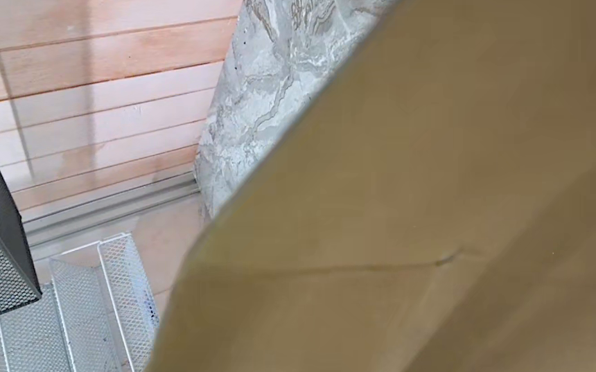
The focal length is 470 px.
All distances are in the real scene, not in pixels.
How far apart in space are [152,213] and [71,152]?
21.5 cm

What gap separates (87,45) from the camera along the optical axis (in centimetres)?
40.7

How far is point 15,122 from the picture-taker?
44.8 centimetres

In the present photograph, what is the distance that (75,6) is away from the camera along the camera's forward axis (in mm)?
362

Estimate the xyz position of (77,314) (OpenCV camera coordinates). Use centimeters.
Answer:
(-31.7, 17.2, 62.0)

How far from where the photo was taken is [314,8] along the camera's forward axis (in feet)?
1.158

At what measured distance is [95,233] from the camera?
2.196ft

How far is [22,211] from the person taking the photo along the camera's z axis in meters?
0.611

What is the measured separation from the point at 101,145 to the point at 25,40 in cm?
20.7

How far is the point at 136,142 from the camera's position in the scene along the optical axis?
591 millimetres

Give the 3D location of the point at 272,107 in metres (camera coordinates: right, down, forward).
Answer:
(-0.030, -0.070, 0.447)

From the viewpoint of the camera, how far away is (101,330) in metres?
0.626

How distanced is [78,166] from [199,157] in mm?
172

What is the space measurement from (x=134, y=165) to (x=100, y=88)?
0.643ft

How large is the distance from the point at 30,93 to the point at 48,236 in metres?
0.287

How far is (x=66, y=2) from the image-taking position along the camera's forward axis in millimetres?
355

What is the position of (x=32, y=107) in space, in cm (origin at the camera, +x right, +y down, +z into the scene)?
(-27.6, -7.6, 44.1)

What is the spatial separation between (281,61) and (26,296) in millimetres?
380
